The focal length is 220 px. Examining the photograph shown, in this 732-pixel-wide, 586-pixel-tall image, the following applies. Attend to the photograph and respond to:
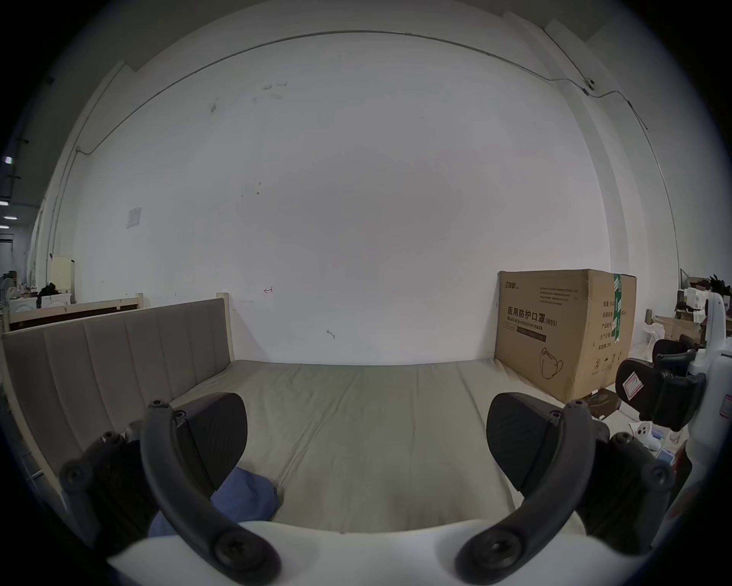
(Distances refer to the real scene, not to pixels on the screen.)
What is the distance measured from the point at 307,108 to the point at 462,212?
3.749 ft

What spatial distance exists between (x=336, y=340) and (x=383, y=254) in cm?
49.3

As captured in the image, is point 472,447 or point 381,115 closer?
point 472,447

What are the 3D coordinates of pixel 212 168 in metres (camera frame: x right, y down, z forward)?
(-0.988, -0.807, 1.007)

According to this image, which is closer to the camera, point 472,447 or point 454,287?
point 472,447

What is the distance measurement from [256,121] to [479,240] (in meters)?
1.576

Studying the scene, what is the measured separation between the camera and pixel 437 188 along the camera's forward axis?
1.044 m

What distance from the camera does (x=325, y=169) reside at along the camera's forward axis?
1.029m

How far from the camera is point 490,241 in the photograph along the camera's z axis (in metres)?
1.064

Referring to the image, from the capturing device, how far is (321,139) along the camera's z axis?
1.016 meters

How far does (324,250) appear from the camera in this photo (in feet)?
3.460

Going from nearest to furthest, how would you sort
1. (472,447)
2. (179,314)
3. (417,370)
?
(472,447) → (179,314) → (417,370)

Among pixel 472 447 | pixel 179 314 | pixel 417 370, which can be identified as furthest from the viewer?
pixel 417 370

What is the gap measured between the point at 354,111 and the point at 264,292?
1.188 m

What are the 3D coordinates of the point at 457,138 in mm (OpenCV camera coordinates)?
(552, -944, 1019)

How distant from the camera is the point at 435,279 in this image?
1.073m

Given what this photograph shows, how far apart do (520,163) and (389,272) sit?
3.840ft

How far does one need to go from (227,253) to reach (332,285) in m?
0.639

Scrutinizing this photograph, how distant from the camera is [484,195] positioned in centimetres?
104.5

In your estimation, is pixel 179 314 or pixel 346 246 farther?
pixel 346 246

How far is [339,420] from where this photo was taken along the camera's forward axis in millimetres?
599

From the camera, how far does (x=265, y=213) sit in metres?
1.036

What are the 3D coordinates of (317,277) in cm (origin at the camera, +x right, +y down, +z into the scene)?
(-24.5, -8.3, 106.2)
